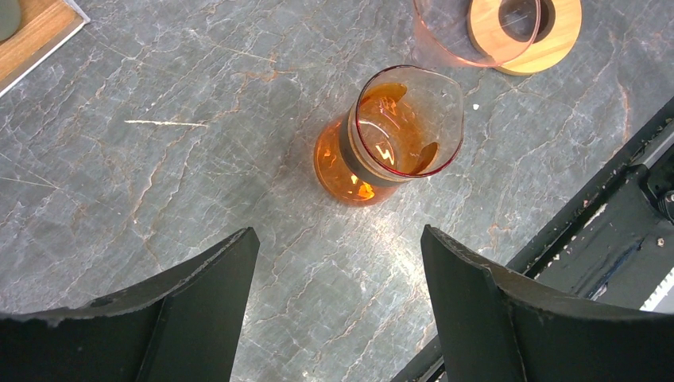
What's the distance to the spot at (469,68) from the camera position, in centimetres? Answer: ~37.5 centimetres
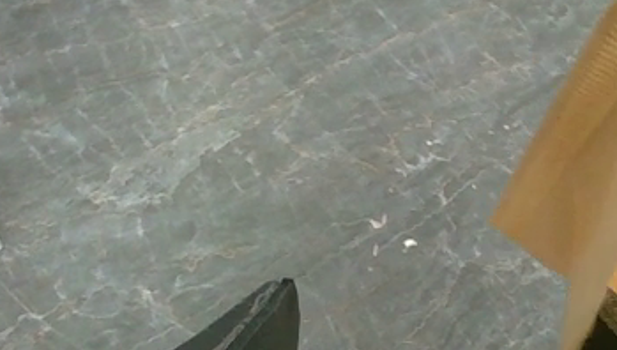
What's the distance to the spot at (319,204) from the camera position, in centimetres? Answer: ~49.4 centimetres
